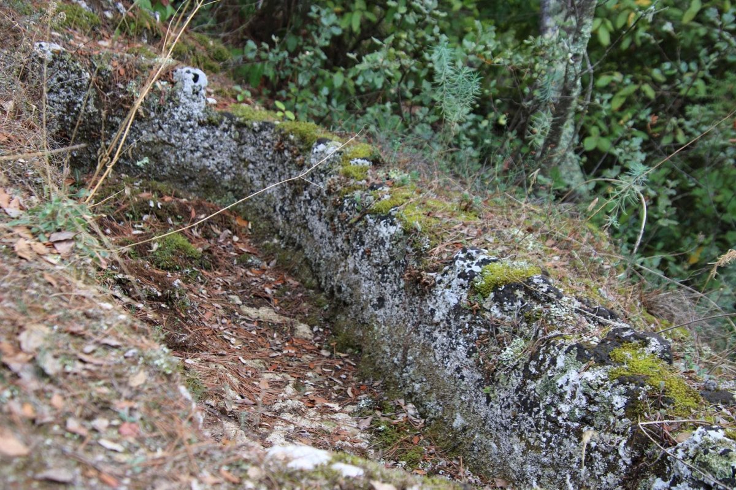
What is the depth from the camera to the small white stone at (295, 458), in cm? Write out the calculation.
Opposite edges: (267, 455), (331, 459)
True span parallel to the image plane ~ 25.8 cm
Apparent span = sqrt((331 - 267)**2 + (459 - 455)**2) = 64 px
Focal length ~ 490 px
Depth = focal length * true span / apparent span = 490 * 25.8 / 64 = 197.5 cm
